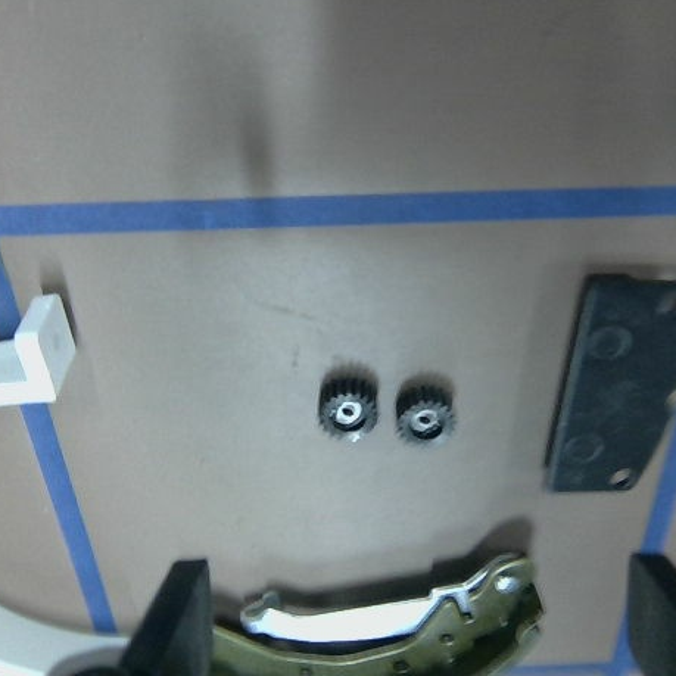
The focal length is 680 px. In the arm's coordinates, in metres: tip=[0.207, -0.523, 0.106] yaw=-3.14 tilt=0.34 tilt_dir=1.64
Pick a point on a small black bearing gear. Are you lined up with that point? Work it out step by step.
Small black bearing gear: at (346, 399)
Where the gripper would land: (390, 372)
Error right in the image ≈ -0.016 m
Error up in the image ≈ -0.007 m
Image right, in the arm's axes = (cos(yaw), sin(yaw)) = (cos(-3.14), sin(-3.14)) = (-1.000, -0.002)
Image up, in the arm's axes = (-sin(yaw), cos(yaw)) = (0.002, -1.000)
Move = error right × image right + error up × image up = -0.016 × (-1.000, -0.002) + (-0.007) × (0.002, -1.000) = (0.016, 0.007) m
Goal = tip + move = (0.207, -0.523) + (0.016, 0.007) = (0.223, -0.516) m
Length of the move = √(0.016² + 0.007²) = 0.017 m
Lined up (within 0.02 m)? 0.017 < 0.02, so yes
